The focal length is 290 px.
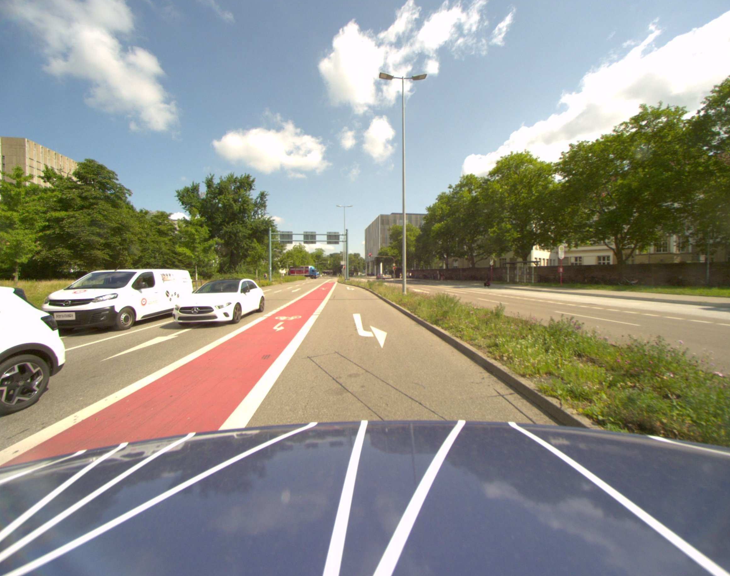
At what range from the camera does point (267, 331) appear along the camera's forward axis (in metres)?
8.50

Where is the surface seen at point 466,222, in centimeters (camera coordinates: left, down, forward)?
(-1498, -966, 4209)

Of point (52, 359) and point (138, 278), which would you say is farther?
point (138, 278)

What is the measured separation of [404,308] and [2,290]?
2275cm

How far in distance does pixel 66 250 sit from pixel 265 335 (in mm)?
25854

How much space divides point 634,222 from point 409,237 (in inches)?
2110

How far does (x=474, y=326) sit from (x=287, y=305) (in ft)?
36.0

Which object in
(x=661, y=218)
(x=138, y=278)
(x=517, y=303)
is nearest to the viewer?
(x=138, y=278)

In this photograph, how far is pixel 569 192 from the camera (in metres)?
28.8

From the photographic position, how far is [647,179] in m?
23.0

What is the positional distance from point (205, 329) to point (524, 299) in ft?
53.9

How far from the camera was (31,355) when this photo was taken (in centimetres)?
356

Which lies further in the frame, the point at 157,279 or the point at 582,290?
the point at 582,290

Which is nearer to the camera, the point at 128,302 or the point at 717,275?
the point at 128,302

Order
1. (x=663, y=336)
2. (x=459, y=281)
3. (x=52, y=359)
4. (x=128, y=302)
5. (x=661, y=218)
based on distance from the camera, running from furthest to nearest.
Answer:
(x=459, y=281) → (x=661, y=218) → (x=128, y=302) → (x=663, y=336) → (x=52, y=359)

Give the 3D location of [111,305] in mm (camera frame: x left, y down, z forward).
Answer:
(7168, 468, 8148)

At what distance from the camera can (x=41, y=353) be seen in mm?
3699

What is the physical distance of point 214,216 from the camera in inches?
1784

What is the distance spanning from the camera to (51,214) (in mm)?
18960

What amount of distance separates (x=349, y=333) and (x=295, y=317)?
4.03m

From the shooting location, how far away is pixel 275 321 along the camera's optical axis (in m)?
10.2

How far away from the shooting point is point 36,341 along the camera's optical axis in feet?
12.0

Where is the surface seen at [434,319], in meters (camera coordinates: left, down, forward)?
(-2.05, 0.91, 8.57)
